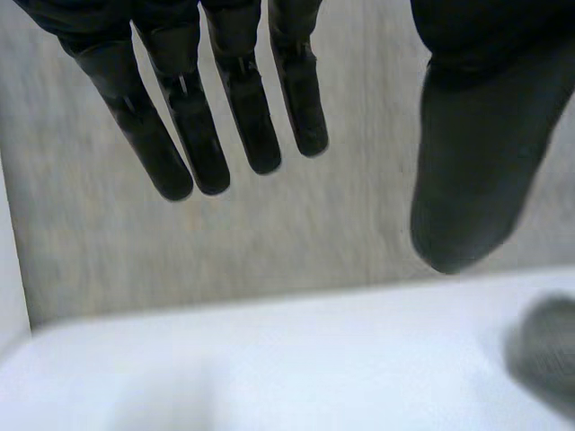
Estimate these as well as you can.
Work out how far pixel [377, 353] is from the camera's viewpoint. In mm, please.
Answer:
roughly 443 mm
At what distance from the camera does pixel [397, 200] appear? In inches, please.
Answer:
roughly 24.8 in
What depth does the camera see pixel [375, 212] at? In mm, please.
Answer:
roughly 625 mm
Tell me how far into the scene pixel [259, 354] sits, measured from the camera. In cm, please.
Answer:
roughly 45.2 cm
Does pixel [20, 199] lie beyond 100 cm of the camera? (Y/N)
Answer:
N
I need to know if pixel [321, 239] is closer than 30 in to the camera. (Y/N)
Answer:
Y
